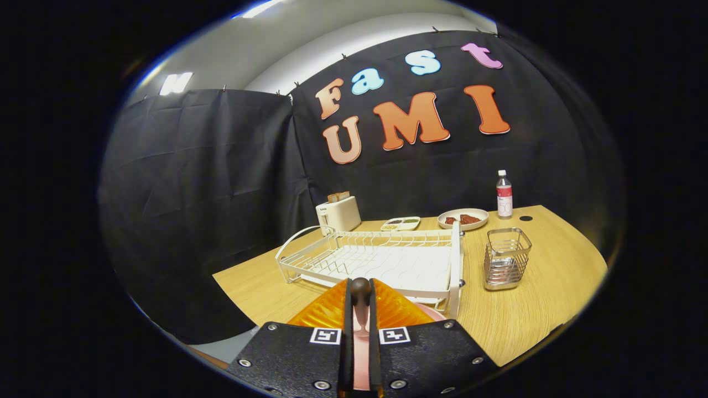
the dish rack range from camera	42 cm
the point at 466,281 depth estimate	26 cm
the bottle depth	47 cm
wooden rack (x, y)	no wooden rack in view
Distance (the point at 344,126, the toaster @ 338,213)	63 cm
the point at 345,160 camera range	103 cm
